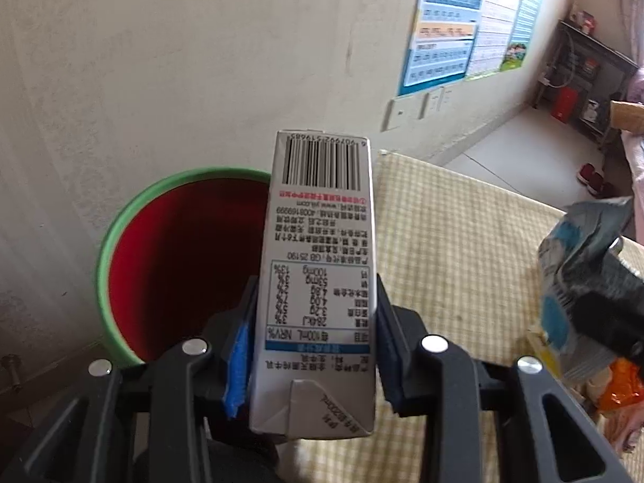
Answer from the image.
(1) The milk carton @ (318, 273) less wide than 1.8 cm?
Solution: No.
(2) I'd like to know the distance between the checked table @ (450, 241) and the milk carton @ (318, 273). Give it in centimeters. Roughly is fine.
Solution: 29 cm.
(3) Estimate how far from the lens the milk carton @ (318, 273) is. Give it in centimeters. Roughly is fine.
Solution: 10 cm.
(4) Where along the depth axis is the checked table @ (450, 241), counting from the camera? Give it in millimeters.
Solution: 344 mm.
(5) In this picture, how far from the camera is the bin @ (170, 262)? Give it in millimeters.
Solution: 366 mm.
